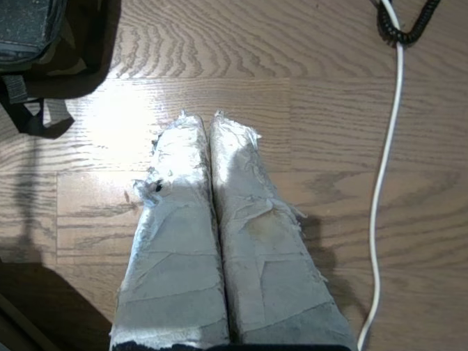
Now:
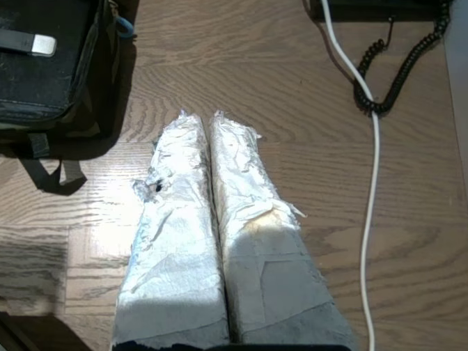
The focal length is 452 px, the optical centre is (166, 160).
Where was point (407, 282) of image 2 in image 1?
[418, 230]
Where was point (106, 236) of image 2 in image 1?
[98, 183]
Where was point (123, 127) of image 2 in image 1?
[113, 60]
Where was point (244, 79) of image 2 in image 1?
[251, 1]
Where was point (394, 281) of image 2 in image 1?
[405, 229]
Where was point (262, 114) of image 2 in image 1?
[271, 44]
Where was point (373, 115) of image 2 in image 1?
[398, 46]
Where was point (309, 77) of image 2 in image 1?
[327, 0]
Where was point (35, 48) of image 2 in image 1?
out of view
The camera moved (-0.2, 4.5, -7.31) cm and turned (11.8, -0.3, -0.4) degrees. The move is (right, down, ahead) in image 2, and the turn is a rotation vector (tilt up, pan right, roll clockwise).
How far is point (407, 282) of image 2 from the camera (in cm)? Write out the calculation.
Match in image 1: (418, 230)
Lens distortion: small
Corrected for the turn = (418, 230) rotated by (-11.8, 0.3, 0.4) degrees = (435, 332)
Parallax in y = 332 − 282 = 50 px
Pixels from centre = 332 − 160 = 172 px
Depth = (focal length × move down − pixels from centre × move ahead) ÷ parallax = (452 × 4.5 − 172 × (-7.31)) ÷ 50 = (2034 − (-1257.32)) ÷ 50 = 3291.32 ÷ 50 = 65.8 cm
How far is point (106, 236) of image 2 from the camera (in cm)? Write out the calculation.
Match in image 1: (98, 183)
Lens distortion: small
Corrected for the turn = (98, 183) rotated by (-11.8, 0.3, 0.4) degrees = (98, 278)
Parallax in y = 278 − 236 = 42 px
Pixels from centre = 278 − 160 = 118 px
Depth = (focal length × move down − pixels from centre × move ahead) ÷ parallax = (452 × 4.5 − 118 × (-7.31)) ÷ 42 = (2034 − (-862.58)) ÷ 42 = 2896.58 ÷ 42 = 69.0 cm
